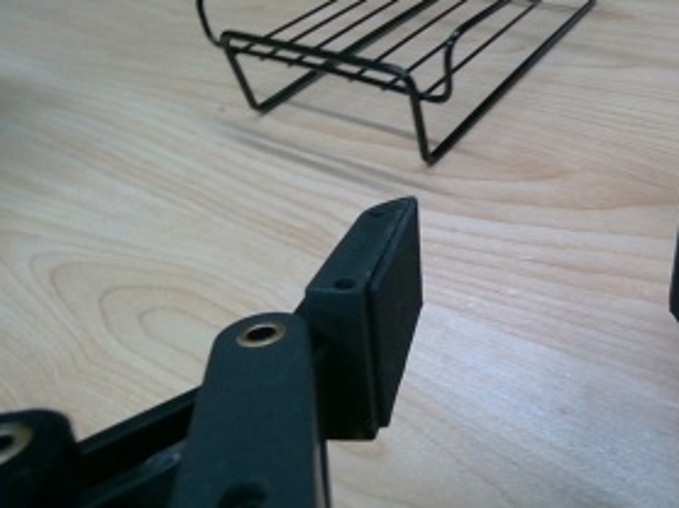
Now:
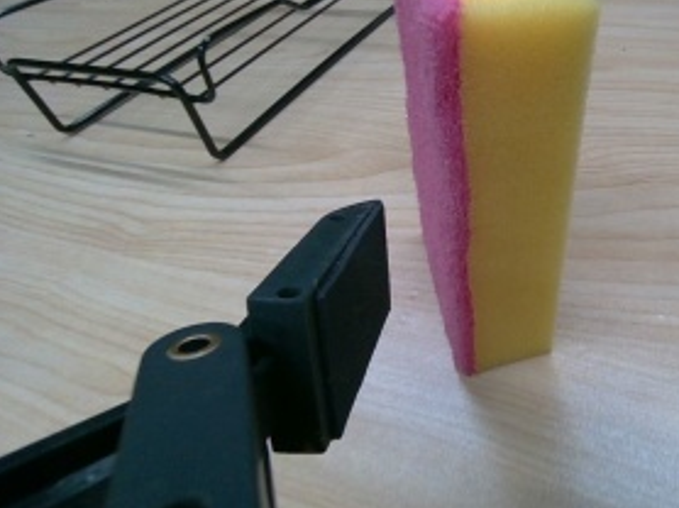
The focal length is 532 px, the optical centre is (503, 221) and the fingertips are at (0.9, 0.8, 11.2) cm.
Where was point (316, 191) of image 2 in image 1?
[549, 220]
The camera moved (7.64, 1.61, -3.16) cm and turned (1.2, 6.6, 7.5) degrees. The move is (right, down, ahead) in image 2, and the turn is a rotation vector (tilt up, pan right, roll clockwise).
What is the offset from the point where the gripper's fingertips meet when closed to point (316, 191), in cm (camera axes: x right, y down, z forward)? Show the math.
Match in image 1: (549, 220)
Lens distortion: small
With the camera's turn undone = (549, 220) rotated by (-1.2, -6.6, -7.5) degrees = (488, 229)
Disparity in x = 488 - 316 = 172 px
Pixels from centre = 488 - 503 = -15 px
Depth = (focal length * move right - pixels from centre * move ahead) / disparity = (532 * 7.64 - (-15) * (-3.16)) / 172 = (4064.48 - 47.4) / 172 = 4017.08 / 172 = 23.4 cm
Right of the camera = (x - centre x) * depth / focal length = (316 - 503) * 23.4 / 532 = -8.2 cm
Down from the camera = (y - centre y) * depth / focal length = (191 - 221) * 23.4 / 532 = -1.3 cm
From the fingertips = (right, down, depth) - fingertips = (-8.2, -1.3, 23.4) - (0.9, 0.8, 11.2) = (-9.1, -2.1, 12.2) cm
Between the fingers? no
